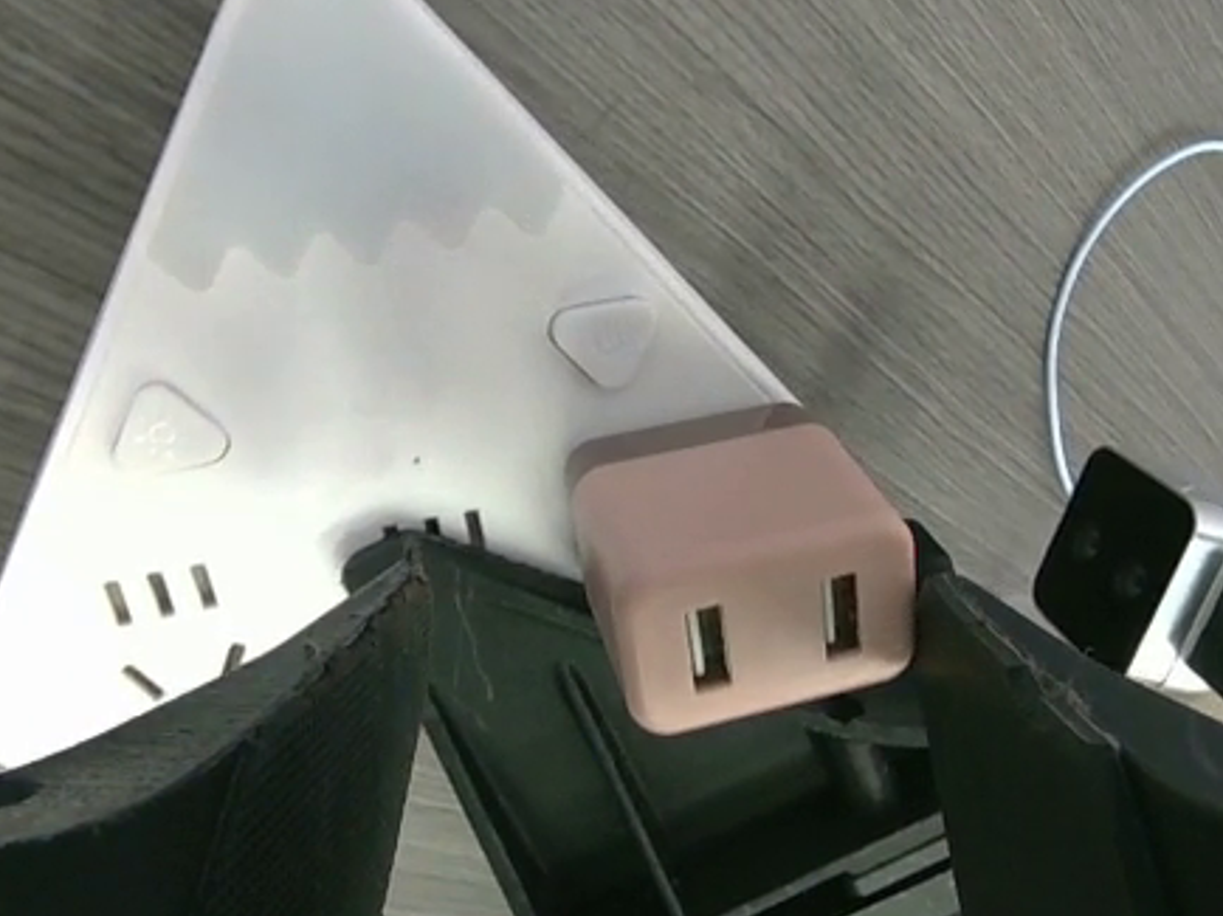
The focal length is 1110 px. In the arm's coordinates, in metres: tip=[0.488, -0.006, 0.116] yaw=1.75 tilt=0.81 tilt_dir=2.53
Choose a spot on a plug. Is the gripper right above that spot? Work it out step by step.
Plug: pixel (750, 570)
Where the gripper would land: (682, 586)
Offset right in the picture ≈ 0.000 m
Offset up in the picture ≈ 0.008 m
Picture right, in the arm's axes = (cos(yaw), sin(yaw)) = (cos(1.75), sin(1.75)) = (-0.178, 0.984)
Picture up, in the arm's axes = (-sin(yaw), cos(yaw)) = (-0.984, -0.178)
Move = offset right * picture right + offset up * picture up = 0.000 * (-0.178, 0.984) + 0.008 * (-0.984, -0.178) = (-0.008, -0.001) m
Goal = tip + move = (0.488, -0.006) + (-0.008, -0.001) = (0.480, -0.007) m
Distance to move = sqrt((-0.008)^2 + (-0.001)^2) = 0.008 m
Lined up (within 0.02 m)? 0.008 < 0.02, so yes
